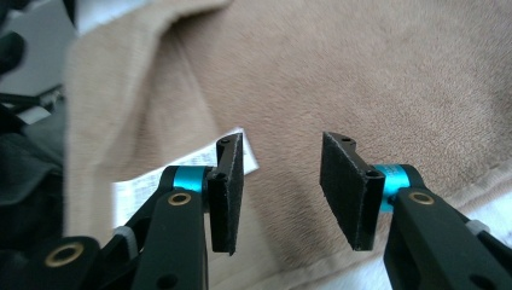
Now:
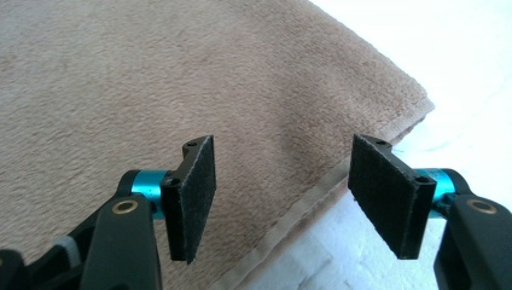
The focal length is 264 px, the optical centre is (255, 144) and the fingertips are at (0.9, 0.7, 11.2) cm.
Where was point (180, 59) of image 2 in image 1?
[382, 39]
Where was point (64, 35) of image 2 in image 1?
[286, 21]
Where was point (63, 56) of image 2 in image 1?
[286, 34]
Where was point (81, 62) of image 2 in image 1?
[300, 38]
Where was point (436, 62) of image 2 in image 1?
out of view
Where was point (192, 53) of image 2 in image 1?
[394, 34]
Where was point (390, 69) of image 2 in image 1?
out of view
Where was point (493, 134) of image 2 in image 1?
out of view
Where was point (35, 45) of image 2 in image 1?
[266, 27]
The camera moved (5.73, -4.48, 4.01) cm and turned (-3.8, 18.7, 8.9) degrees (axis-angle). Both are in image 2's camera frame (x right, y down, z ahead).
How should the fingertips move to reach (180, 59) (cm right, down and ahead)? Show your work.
Same point in image 1: (382, 39)
Lens distortion: small
Without the rotation = (382, 39) rotated by (3.8, -18.7, -8.9) degrees = (272, 17)
Parallax in x = 272 − 180 = 92 px
Pixels from centre = 272 − 255 = 17 px
Depth = (focal length × move right − pixels from centre × move ahead) / parallax = (264 × 5.73 − 17 × 4.01) / 92 = (1512.72 − 68.17) / 92 = 1444.55 / 92 = 15.7 cm
Right of the camera = (x − centre x) × depth / focal length = (180 − 255) × 15.7 / 264 = -4.5 cm
Down from the camera = (y − centre y) × depth / focal length = (59 − 144) × 15.7 / 264 = -5.1 cm
From the fingertips = (right, down, depth) − fingertips = (-4.5, -5.1, 15.7) − (0.9, 0.7, 11.2) = (-5.4, -5.8, 4.5) cm
If I closed now, would that point be between the fingertips? no
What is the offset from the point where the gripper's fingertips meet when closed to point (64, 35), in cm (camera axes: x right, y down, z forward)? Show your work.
Same point in image 1: (286, 21)
Lens distortion: small
Without the rotation = (286, 21) rotated by (3.8, -18.7, -8.9) degrees = (176, -2)
Parallax in x = 176 − 64 = 112 px
Pixels from centre = 176 − 255 = -79 px
Depth = (focal length × move right − pixels from centre × move ahead) / parallax = (264 × 5.73 − (-79) × 4.01) / 112 = (1512.72 − (-316.79)) / 112 = 1829.51 / 112 = 16.3 cm
Right of the camera ≈ -12.0 cm
Down from the camera ≈ -6.8 cm
From the fingertips = (right, down, depth) − fingertips = (-12.0, -6.8, 16.3) − (0.9, 0.7, 11.2) = (-12.9, -7.5, 5.1) cm
If I closed now, would that point be between the fingertips? no
